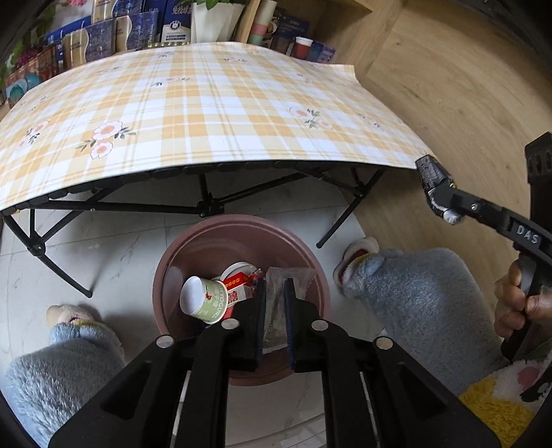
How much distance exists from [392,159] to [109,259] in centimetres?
78.7

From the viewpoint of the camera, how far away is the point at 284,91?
325 millimetres

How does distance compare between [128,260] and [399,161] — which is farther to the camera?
[128,260]

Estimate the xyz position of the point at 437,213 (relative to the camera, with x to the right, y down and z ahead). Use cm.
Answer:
(14.3, -1.4, 14.6)

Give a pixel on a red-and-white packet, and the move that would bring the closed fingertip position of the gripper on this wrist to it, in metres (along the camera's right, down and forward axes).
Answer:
[236, 293], offset (-0.067, 0.079, 0.229)

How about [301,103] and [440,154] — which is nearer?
[301,103]

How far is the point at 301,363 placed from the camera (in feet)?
0.21

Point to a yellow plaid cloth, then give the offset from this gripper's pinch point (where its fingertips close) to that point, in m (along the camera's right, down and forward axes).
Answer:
(207, 114), offset (-0.080, -0.173, 0.089)

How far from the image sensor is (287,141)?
0.23 m

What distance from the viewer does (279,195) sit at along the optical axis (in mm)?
866

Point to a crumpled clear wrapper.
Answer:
(276, 310)

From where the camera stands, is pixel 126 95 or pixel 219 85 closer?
pixel 126 95

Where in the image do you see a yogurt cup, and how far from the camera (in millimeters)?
(203, 301), 326 millimeters

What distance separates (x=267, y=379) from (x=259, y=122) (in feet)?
1.06

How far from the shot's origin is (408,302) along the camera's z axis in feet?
0.99

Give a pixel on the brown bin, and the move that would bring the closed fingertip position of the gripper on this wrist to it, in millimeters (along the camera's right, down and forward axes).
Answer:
(207, 241), offset (-112, -15, 212)

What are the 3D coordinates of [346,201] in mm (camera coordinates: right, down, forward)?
(344, -131, 975)

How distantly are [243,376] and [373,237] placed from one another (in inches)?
31.58

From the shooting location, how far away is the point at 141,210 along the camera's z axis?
289mm

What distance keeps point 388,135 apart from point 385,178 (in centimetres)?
41.7

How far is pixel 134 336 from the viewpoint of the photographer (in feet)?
1.44

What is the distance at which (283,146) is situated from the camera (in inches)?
8.72
